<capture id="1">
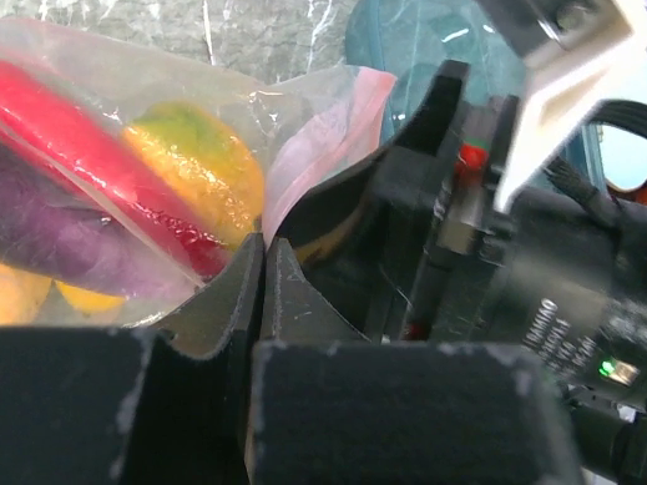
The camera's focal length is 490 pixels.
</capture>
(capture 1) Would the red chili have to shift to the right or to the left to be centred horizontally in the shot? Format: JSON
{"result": "right"}

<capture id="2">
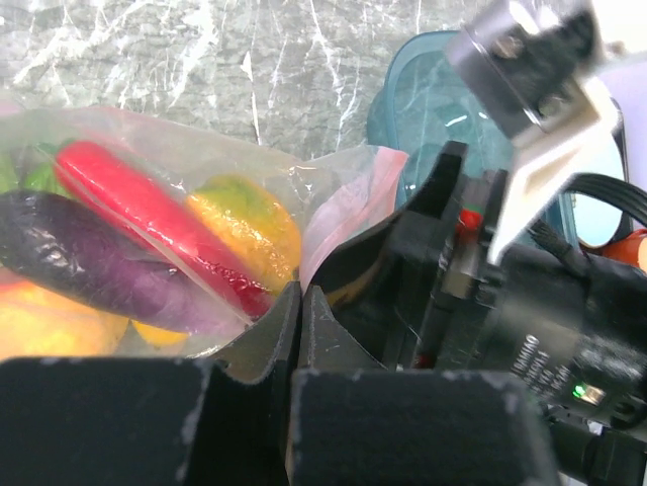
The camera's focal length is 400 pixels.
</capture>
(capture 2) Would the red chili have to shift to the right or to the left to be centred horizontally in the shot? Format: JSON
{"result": "right"}

